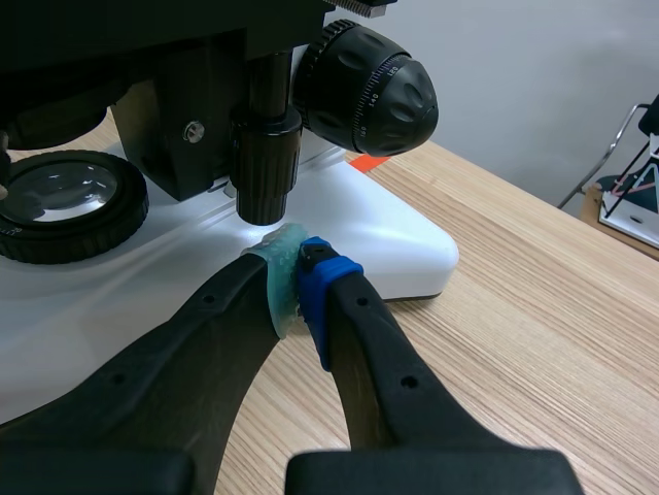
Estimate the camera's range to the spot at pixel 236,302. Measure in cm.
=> 9.0 cm.
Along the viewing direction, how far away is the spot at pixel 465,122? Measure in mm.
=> 1210 mm.
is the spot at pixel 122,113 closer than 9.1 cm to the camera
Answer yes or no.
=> No.
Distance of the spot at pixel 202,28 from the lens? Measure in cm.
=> 10.2 cm.
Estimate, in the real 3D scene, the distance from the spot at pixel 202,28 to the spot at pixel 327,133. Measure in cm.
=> 9.3 cm.
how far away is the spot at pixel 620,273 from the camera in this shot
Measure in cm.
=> 32.9 cm.
